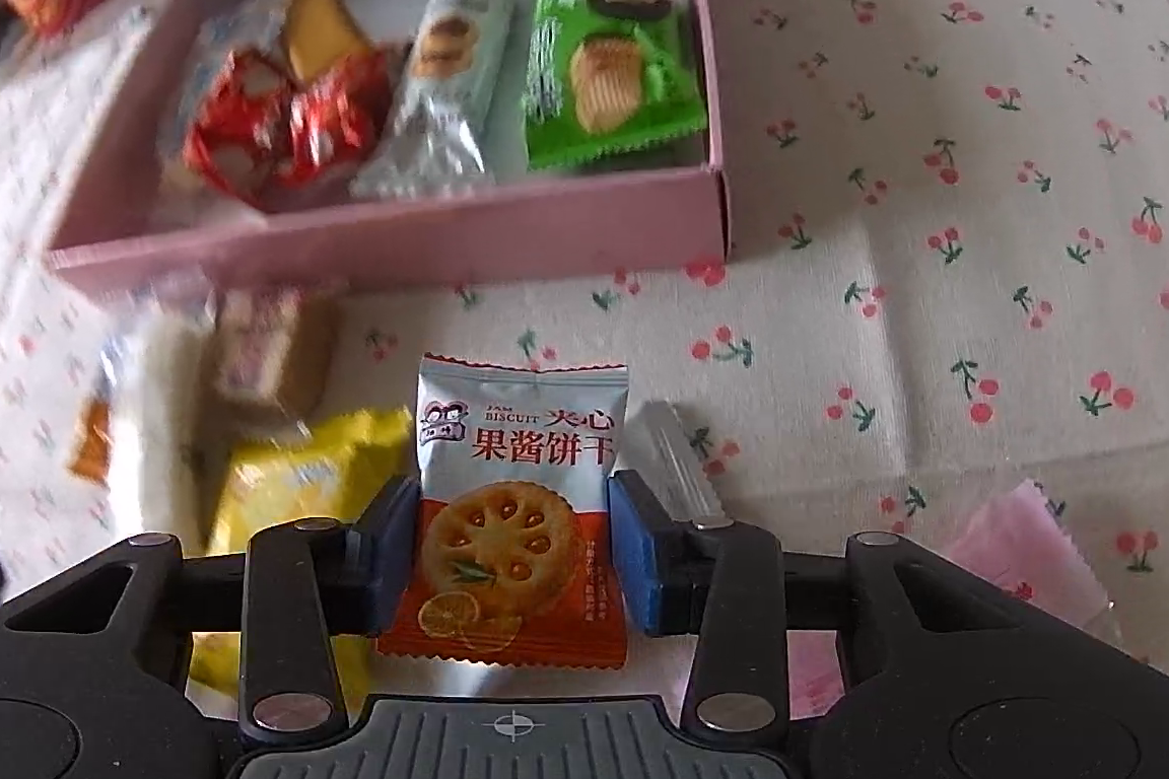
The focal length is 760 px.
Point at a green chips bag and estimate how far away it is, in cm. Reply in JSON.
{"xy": [607, 77], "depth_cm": 22.1}
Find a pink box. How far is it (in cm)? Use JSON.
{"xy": [578, 224], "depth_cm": 20.9}
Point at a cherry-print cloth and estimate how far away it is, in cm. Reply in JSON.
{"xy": [1030, 237], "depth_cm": 19.2}
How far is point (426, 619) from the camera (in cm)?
11.7
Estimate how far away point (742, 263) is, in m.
0.22
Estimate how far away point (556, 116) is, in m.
0.23
